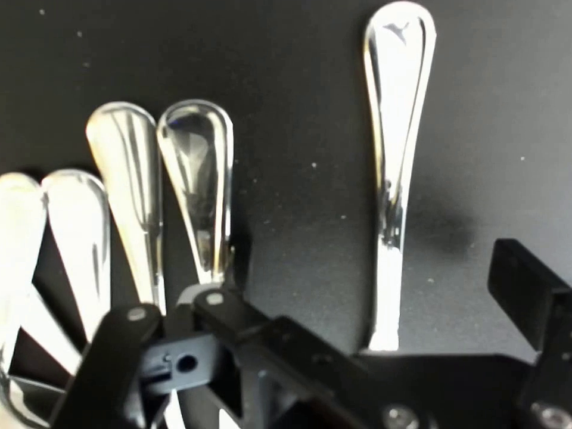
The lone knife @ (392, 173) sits 15 centimeters from the camera.
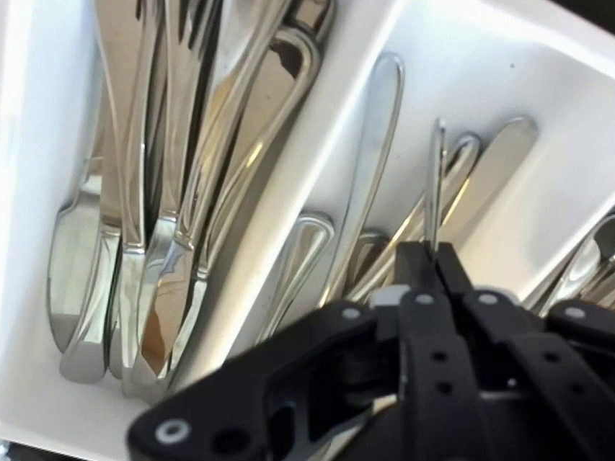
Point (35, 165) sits 20 centimeters from the camera.
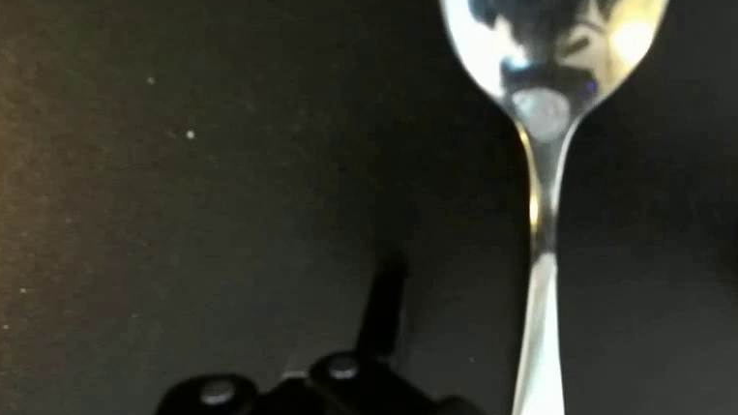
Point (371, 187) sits 15 centimeters from the camera.
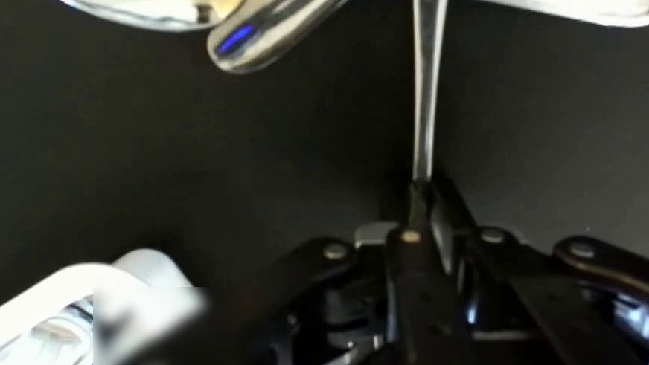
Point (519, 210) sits 17 centimeters from the camera.
